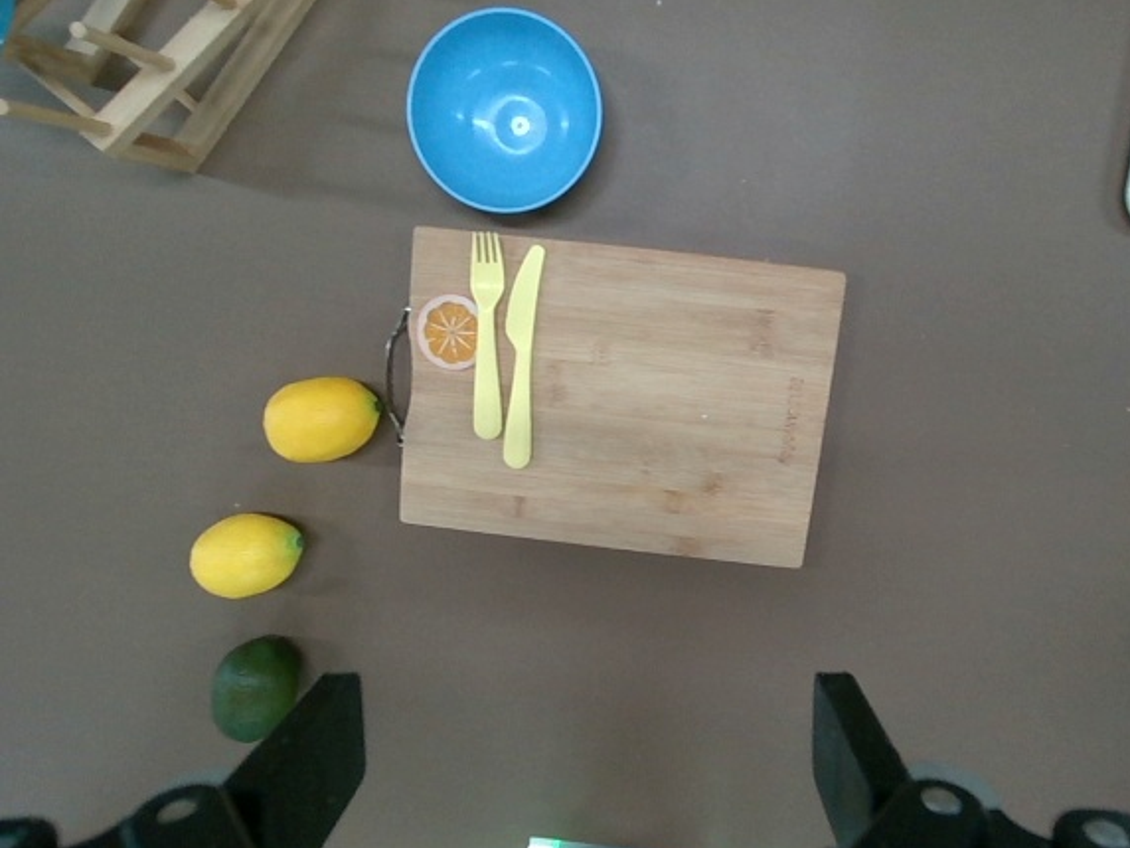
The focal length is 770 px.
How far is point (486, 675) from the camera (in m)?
0.65
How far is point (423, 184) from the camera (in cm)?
58.3
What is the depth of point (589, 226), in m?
0.59
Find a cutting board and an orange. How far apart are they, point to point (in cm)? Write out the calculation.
Cutting board: pixel (682, 362), depth ≈ 58.9 cm
Orange: pixel (449, 317), depth ≈ 58.6 cm
Gap across the image ≈ 18.2 cm
Depth gap = 58.9 − 58.6 = 0.3 cm
Distance = √(gap across the image² + depth gap²) = √(18.2² + 0.3²) = 18.2 cm
